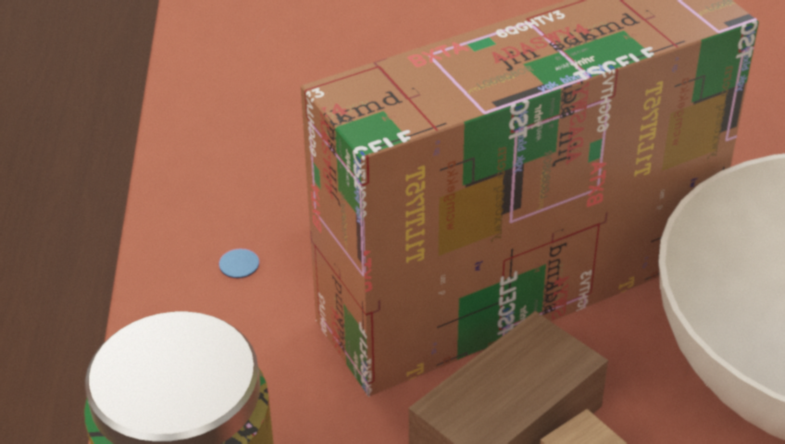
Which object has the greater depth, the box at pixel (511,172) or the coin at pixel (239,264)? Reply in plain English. The coin is the more distant one.
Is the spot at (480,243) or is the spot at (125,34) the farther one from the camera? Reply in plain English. I'd go with the spot at (125,34).
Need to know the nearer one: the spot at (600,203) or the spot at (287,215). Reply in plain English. Going with the spot at (600,203).
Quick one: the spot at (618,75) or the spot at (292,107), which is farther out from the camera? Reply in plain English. The more distant is the spot at (292,107).
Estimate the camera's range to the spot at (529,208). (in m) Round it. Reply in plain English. It's roughly 0.70 meters from the lens.
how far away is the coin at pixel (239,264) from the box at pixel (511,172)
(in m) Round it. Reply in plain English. 0.20 meters
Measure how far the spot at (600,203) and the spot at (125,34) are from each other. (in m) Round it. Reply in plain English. Looks like 1.99 meters.
